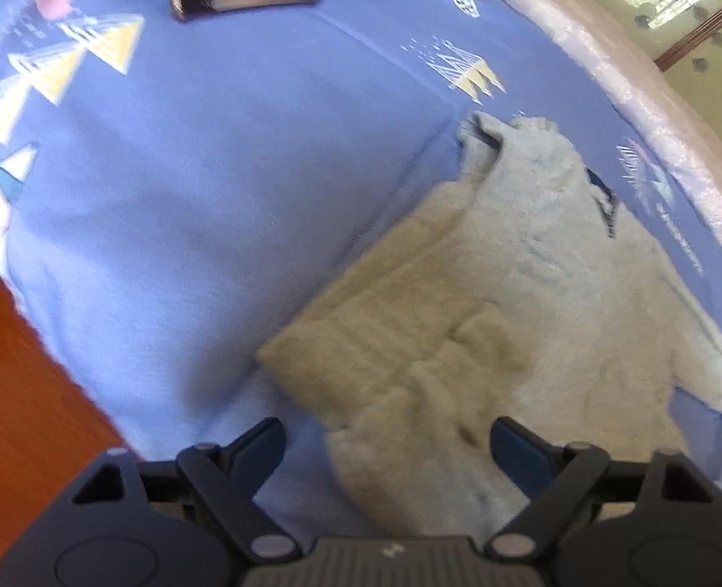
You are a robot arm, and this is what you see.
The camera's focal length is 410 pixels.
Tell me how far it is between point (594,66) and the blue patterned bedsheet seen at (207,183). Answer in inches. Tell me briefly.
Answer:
It's about 34.3 in.
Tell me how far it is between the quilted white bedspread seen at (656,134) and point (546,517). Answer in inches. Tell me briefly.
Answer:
It's about 38.1 in.
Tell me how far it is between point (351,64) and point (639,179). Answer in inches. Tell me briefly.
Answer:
It's about 21.3 in.
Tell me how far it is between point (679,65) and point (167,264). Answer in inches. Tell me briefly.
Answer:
It's about 93.7 in.
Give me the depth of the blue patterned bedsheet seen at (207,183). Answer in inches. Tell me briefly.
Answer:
Roughly 7.8 in from the viewpoint.
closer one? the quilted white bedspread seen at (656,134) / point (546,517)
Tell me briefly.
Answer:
Point (546,517) is nearer the lens.
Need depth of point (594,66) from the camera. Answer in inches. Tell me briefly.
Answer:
The depth is 26.5 in.
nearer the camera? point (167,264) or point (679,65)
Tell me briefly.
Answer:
Point (167,264) sits closer.
